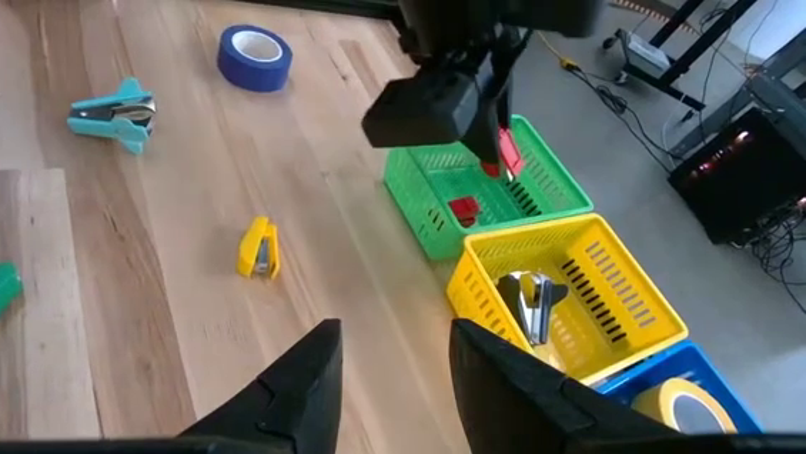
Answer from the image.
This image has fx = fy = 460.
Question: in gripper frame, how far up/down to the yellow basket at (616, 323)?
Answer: Go 12.2 cm down.

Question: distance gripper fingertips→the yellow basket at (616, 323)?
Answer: I'd put it at 32.5 cm.

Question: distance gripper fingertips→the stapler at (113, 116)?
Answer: I'd put it at 29.2 cm.

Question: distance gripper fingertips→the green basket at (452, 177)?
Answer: I'd put it at 34.1 cm.

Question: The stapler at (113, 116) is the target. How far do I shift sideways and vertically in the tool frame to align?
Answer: You'd move 17.8 cm left and 3.6 cm up.

